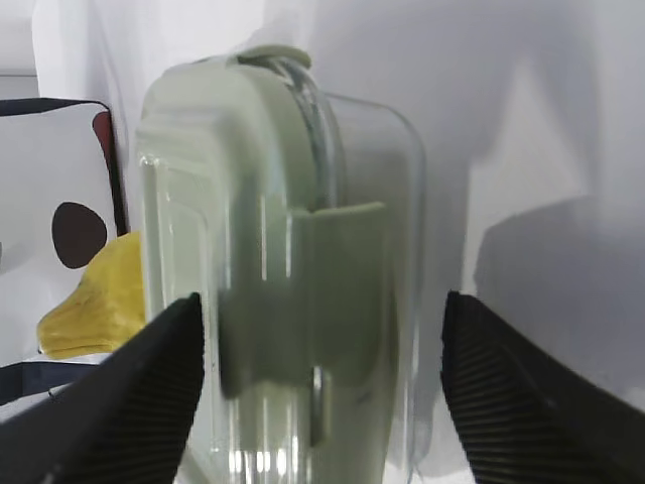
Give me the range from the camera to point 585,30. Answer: 10.0 centimetres
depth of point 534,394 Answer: 7.7 centimetres
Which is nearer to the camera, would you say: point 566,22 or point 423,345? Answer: point 566,22
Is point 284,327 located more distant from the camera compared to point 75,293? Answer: no
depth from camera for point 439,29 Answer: 12.9 centimetres
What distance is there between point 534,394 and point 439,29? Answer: 9.3 centimetres
